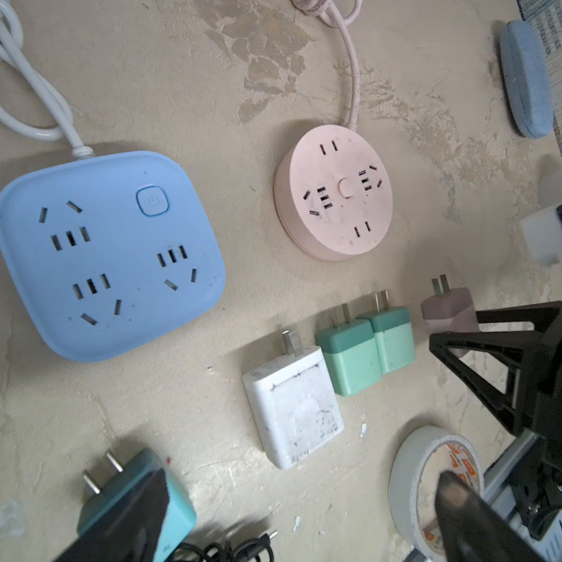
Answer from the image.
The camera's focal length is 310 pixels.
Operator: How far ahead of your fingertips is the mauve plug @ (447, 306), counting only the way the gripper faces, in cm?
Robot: 16.3 cm
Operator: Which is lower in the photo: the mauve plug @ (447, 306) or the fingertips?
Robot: the fingertips
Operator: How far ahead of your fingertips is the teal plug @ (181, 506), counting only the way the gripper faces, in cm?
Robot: 3.9 cm
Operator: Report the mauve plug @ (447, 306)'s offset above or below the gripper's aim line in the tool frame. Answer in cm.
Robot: 5.7 cm down
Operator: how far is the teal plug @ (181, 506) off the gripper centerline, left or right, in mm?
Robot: 64 mm left
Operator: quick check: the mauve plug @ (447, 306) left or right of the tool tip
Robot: right
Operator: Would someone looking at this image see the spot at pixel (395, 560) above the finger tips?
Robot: no
